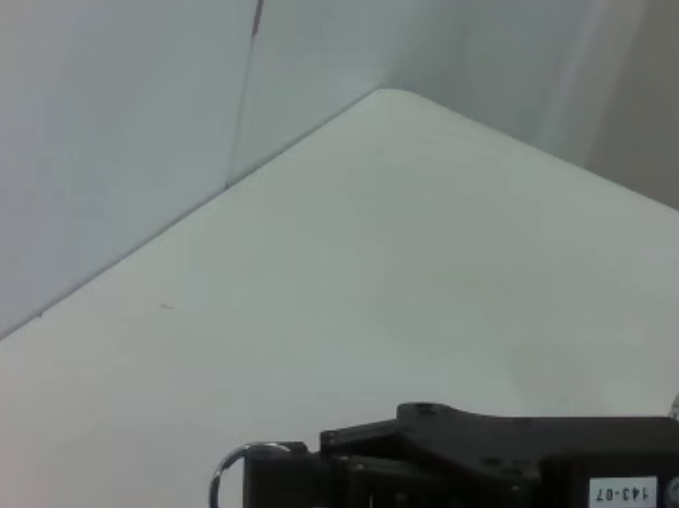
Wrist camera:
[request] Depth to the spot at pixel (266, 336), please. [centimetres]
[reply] The spot at pixel (266, 336) appears at a camera distance of 60.3 centimetres.
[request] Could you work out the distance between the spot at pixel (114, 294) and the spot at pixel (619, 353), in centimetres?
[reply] A string stretched from the spot at pixel (114, 294) to the spot at pixel (619, 353) would measure 28.4 centimetres.
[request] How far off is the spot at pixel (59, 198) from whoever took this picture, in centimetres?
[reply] The distance from the camera to the spot at pixel (59, 198) is 53.9 centimetres.
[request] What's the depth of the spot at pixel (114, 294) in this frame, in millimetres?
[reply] The estimated depth of the spot at pixel (114, 294) from the camera is 601 millimetres.
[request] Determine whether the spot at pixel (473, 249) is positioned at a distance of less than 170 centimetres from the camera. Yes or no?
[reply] yes
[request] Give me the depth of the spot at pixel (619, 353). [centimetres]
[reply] The camera sees the spot at pixel (619, 353) at a depth of 65.9 centimetres.
